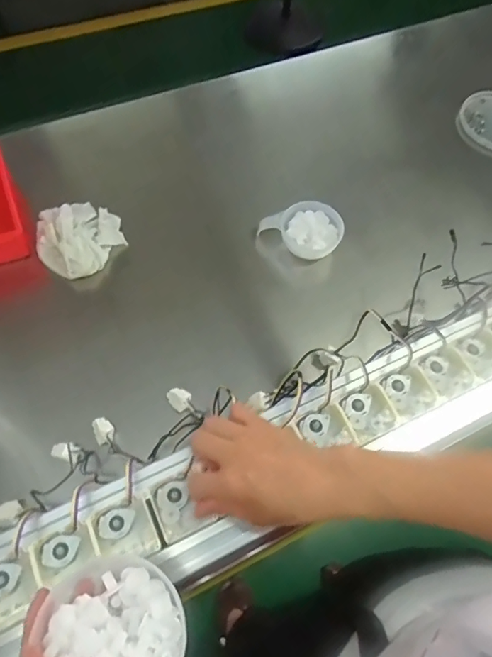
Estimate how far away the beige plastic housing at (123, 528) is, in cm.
41.7
